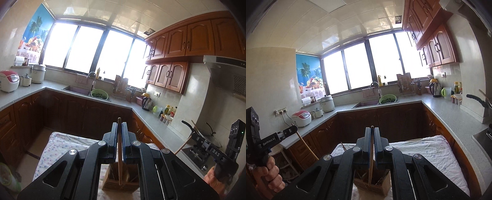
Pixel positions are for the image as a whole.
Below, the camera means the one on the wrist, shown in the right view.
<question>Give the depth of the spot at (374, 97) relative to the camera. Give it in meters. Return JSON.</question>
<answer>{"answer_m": 1.968}</answer>
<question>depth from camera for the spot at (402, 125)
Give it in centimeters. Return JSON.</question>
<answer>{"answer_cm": 141.2}</answer>
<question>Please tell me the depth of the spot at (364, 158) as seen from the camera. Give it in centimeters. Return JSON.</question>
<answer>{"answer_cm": 7.2}</answer>
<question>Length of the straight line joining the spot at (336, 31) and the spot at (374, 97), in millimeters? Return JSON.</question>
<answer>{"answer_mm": 1595}</answer>
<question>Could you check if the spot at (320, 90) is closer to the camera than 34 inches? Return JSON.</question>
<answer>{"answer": false}</answer>
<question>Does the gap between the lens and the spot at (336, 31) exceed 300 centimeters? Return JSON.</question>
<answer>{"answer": false}</answer>
